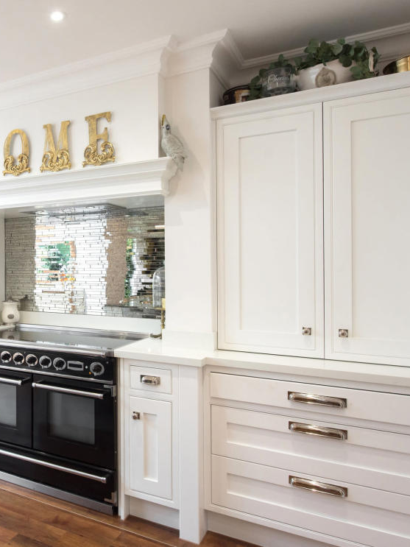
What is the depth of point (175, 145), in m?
2.270
